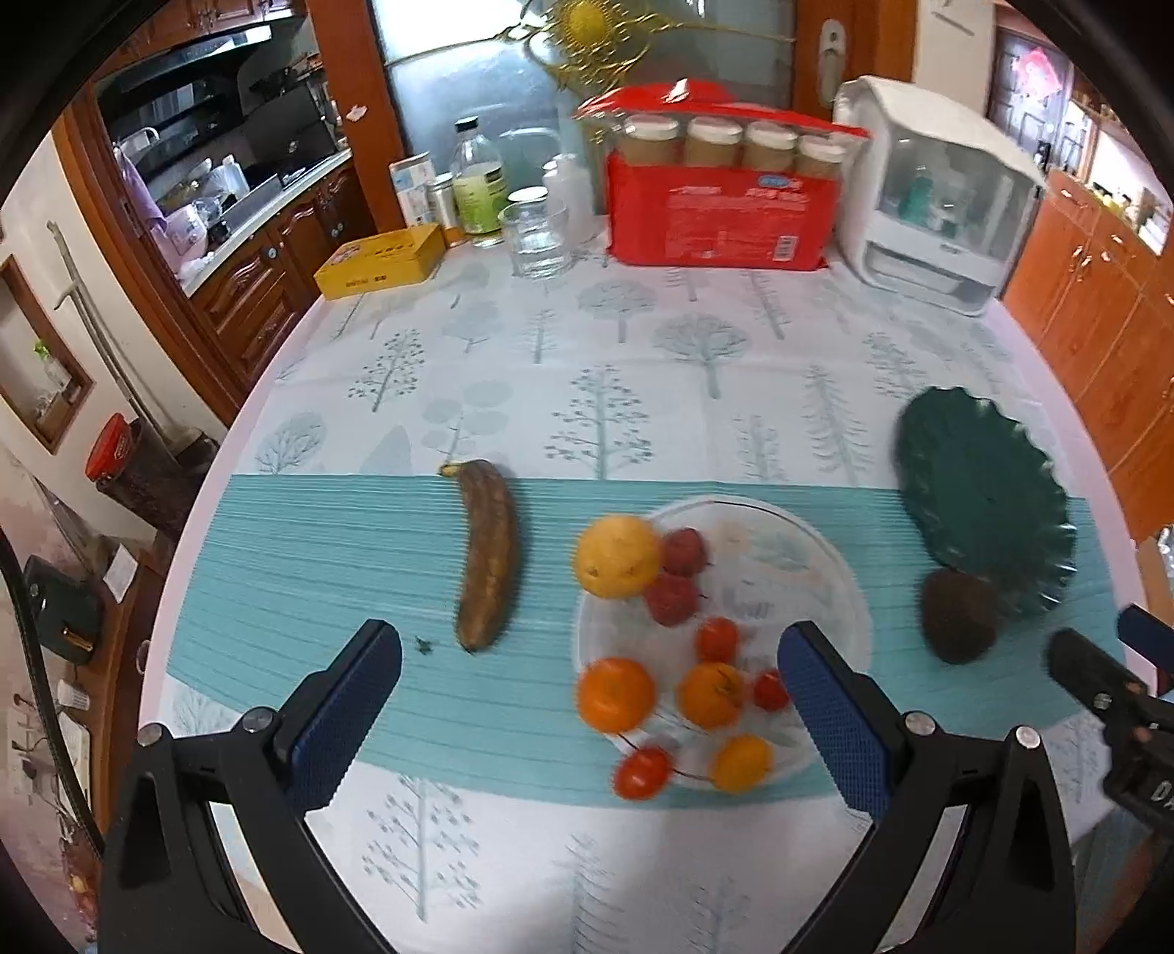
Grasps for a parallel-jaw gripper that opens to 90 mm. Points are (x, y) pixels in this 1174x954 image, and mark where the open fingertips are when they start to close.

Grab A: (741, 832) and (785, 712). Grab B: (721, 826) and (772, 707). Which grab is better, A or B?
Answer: B

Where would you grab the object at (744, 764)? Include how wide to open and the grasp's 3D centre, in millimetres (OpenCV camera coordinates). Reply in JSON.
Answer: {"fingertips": [[686, 809], [785, 719]], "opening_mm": 80, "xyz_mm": [91, 158, 221]}

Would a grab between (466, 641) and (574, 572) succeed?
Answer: No

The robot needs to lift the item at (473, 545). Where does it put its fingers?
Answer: [[458, 556], [537, 545]]

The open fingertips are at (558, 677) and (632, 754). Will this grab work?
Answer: No

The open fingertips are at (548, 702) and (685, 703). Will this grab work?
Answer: No

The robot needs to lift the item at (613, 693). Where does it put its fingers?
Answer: [[568, 687], [664, 705]]

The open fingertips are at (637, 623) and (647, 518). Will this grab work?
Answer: Yes

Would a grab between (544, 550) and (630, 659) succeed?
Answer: No

